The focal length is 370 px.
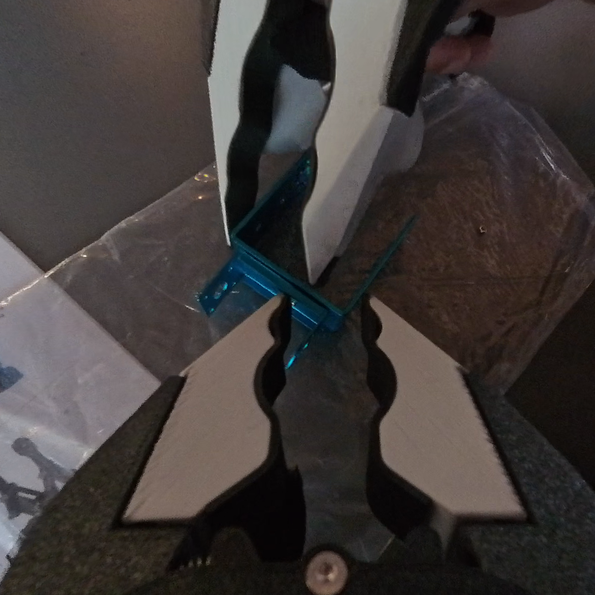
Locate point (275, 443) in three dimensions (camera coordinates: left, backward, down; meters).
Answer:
(0.004, -0.073, 0.030)

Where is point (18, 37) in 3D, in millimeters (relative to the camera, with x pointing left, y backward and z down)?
(134, -212, -126)

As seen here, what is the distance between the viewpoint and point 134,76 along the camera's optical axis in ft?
0.69

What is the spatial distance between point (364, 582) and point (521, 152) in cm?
23.5

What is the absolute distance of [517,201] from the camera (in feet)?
0.65

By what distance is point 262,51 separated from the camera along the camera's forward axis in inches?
5.59

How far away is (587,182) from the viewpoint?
0.20 meters

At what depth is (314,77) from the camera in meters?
0.16

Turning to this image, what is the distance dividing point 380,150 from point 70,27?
7.61 inches

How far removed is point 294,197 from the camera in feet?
0.59

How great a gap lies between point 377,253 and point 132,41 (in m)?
0.17

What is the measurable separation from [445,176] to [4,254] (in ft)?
0.69

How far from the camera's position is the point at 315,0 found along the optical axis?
5.96 inches

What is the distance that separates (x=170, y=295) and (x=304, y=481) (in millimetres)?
97

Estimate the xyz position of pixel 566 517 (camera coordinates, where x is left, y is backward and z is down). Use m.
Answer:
(-0.046, -0.055, 0.037)

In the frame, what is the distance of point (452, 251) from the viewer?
0.18 m

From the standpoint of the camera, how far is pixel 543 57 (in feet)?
0.77
